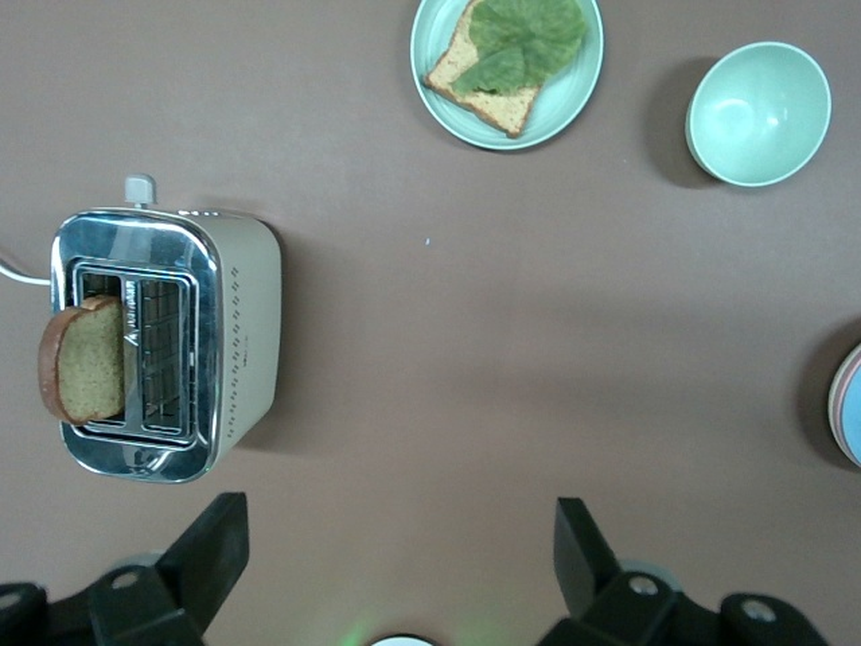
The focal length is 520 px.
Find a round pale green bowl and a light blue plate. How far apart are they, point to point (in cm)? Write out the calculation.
Round pale green bowl: pixel (760, 106), depth ≈ 54.4 cm
Light blue plate: pixel (567, 93), depth ≈ 54.9 cm
Offset in the image plane ≈ 20.4 cm
Depth offset = 54.9 − 54.4 = 0.5 cm
Total distance = √(offset in the image plane² + depth offset²) = √(20.4² + 0.5²) = 20.4 cm
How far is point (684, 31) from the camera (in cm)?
54.4
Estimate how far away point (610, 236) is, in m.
0.589
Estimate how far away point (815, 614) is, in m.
0.666
